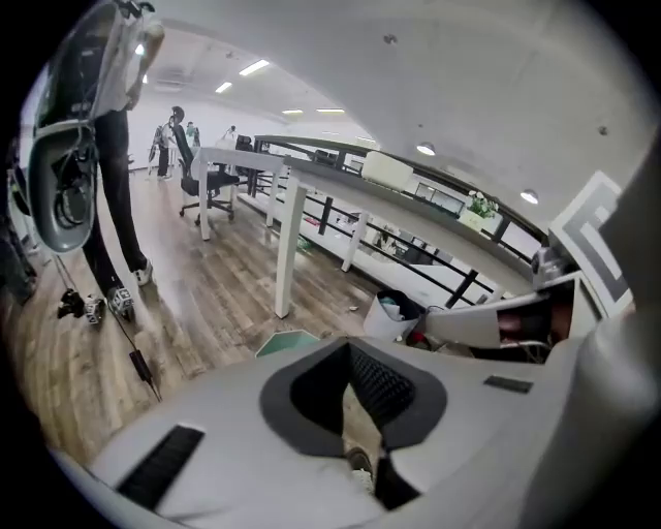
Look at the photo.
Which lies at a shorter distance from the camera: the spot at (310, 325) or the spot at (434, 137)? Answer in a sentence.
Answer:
The spot at (310, 325) is nearer the lens.
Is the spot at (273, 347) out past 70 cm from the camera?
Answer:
no
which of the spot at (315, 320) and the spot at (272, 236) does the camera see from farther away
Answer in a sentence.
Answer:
The spot at (272, 236) sits farther back.
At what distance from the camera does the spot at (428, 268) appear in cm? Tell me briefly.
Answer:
116.6 cm or so.
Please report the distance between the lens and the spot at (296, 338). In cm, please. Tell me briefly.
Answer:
Approximately 49.6 cm.
